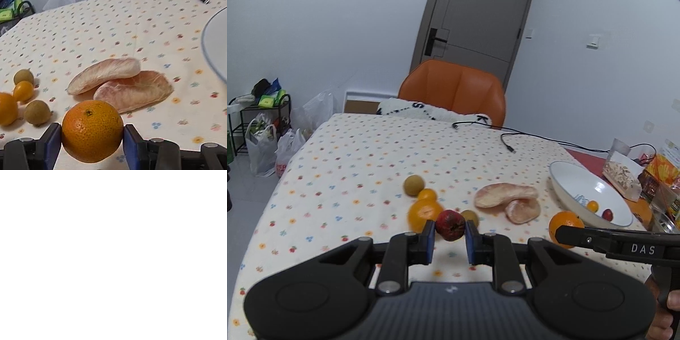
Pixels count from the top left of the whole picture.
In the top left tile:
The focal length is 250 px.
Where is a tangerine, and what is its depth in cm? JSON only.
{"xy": [92, 131], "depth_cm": 12.9}
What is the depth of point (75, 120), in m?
0.135
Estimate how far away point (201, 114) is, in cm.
20.0
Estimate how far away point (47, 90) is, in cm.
31.0
